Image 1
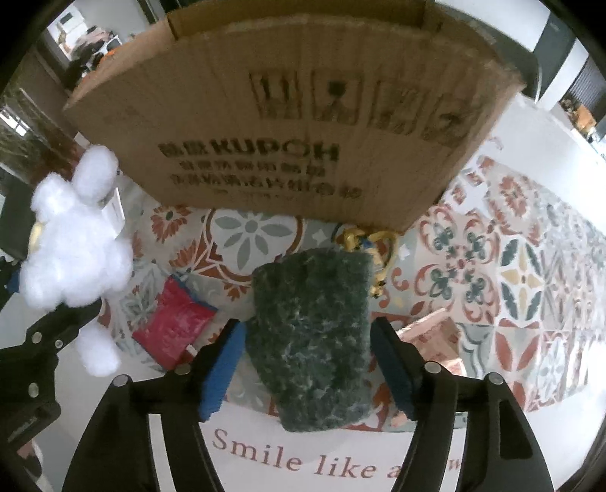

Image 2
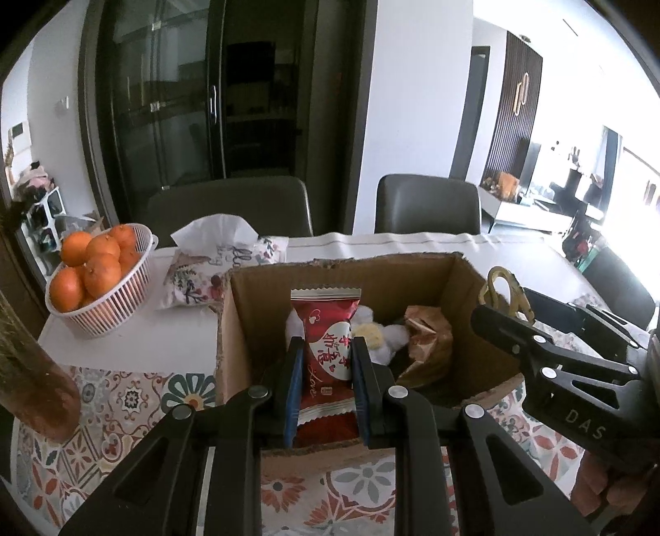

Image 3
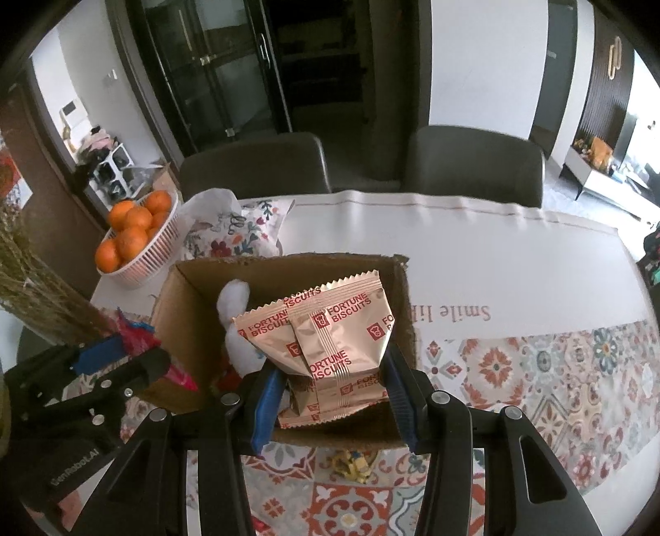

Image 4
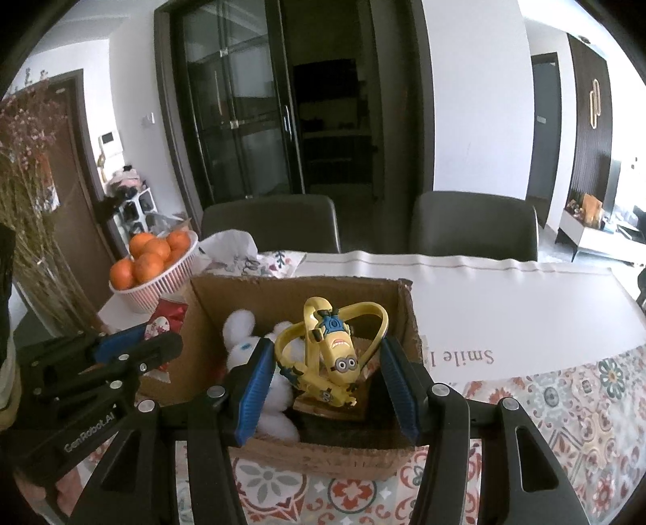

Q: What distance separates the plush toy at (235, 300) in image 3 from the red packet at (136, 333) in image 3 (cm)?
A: Around 11.8 cm.
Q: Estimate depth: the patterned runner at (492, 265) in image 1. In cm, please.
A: Close to 16.9 cm.
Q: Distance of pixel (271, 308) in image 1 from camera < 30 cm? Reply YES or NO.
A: YES
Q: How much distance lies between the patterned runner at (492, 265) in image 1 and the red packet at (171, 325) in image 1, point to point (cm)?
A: Looks like 28.9 cm.
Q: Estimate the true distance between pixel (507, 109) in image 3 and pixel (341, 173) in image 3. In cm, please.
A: I'd say 114.1 cm.
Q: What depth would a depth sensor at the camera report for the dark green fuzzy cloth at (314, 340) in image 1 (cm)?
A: The depth is 13.0 cm.
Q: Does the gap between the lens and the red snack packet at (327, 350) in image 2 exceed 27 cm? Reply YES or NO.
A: NO
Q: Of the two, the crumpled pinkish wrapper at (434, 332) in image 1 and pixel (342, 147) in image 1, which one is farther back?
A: I'd go with the crumpled pinkish wrapper at (434, 332) in image 1.
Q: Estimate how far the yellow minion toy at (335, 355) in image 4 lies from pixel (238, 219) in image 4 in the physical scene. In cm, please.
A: I'd say 55.4 cm.
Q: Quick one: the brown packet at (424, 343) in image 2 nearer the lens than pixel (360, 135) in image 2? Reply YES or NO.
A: YES
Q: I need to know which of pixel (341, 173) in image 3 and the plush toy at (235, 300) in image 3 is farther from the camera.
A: Pixel (341, 173) in image 3 is the farther one.
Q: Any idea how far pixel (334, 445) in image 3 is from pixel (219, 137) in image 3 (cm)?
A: Best guess: 166.4 cm.
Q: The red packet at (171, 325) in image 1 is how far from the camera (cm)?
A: Looks like 16.1 cm.
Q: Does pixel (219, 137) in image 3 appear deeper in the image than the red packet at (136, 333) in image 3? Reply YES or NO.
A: YES
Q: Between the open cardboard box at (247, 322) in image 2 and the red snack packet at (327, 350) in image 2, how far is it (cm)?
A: The distance is about 14.9 cm.
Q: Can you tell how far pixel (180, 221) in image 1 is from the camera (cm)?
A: Its depth is about 20.0 cm.
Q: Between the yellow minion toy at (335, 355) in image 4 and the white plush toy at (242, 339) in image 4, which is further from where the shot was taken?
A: The white plush toy, by depth.
